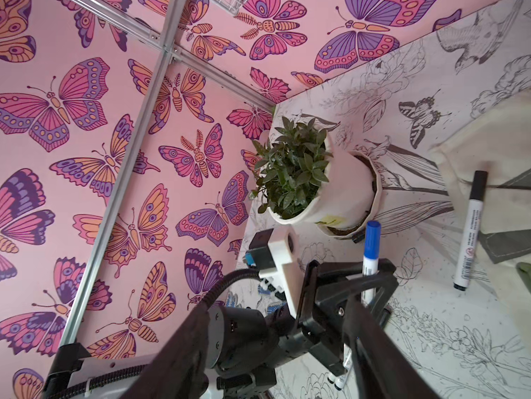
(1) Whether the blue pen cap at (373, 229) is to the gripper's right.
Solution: Yes.
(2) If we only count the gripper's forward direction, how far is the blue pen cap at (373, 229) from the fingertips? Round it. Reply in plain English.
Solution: Only counting the approach direction, the blue pen cap at (373, 229) is forward of the fingertip plane by 13 centimeters.
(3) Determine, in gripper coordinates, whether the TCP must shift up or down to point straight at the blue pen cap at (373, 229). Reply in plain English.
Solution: To aim directly at the blue pen cap at (373, 229), the end effector must shift, in its own frame, down.
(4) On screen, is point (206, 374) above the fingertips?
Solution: No.
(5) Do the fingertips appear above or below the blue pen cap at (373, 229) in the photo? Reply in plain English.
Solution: In the photo, the fingertips are below the blue pen cap at (373, 229).
